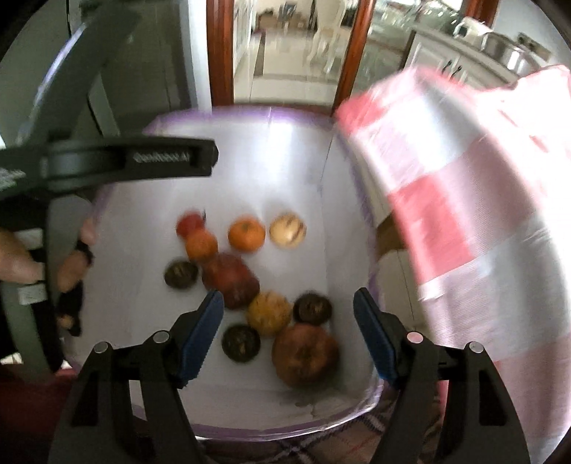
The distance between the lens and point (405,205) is 117 millimeters.
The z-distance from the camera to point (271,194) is 327 millimeters.
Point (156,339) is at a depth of 65 millimeters.
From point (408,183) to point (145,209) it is 290 millimeters.
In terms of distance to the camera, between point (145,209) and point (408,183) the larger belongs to point (145,209).
